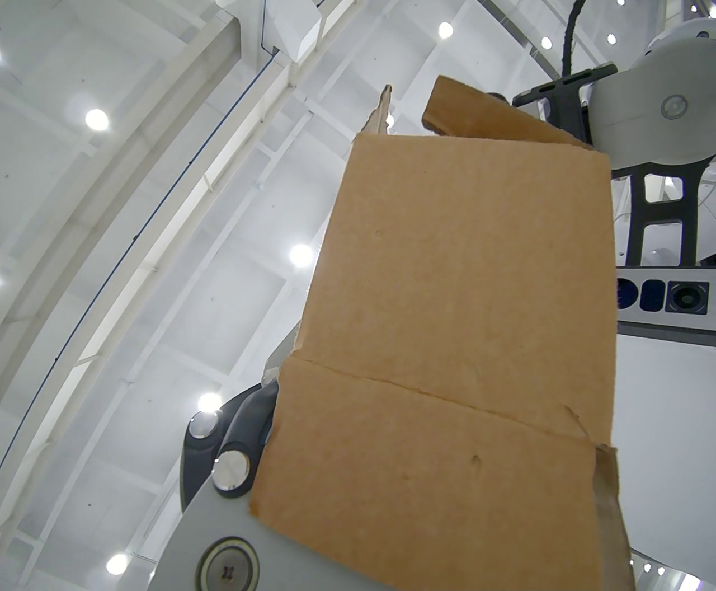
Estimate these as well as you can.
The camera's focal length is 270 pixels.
Report the depth value at point 250,240. Use feet. Return JSON.
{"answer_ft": 14.1}
Estimate how far from the lens point 255,229 is. Use feet. Return JSON.
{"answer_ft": 14.1}
is point 281,209 further away than 30 feet from cam
Return JSON.
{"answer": false}
